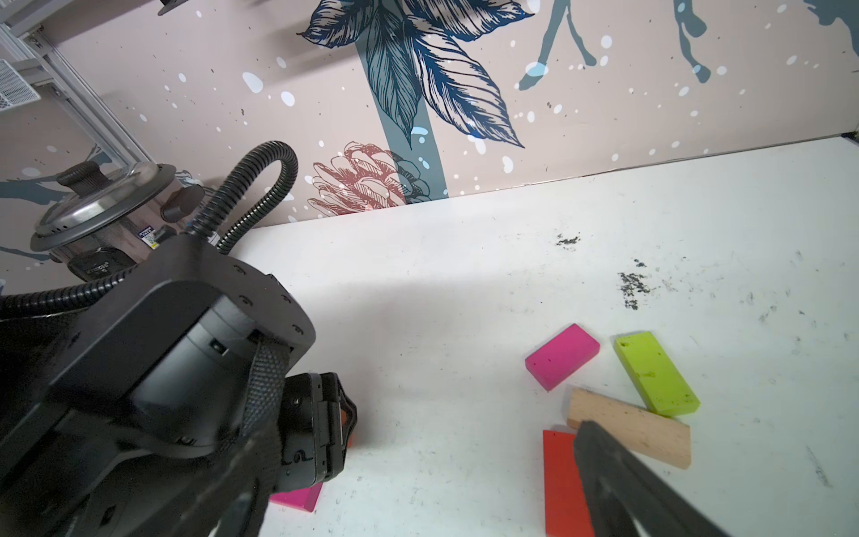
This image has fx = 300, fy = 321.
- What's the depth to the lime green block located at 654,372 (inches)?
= 9.3
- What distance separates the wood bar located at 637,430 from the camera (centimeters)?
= 21.5
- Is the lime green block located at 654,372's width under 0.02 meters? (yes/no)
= no
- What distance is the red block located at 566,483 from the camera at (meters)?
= 0.207
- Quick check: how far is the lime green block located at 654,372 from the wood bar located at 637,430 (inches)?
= 1.9
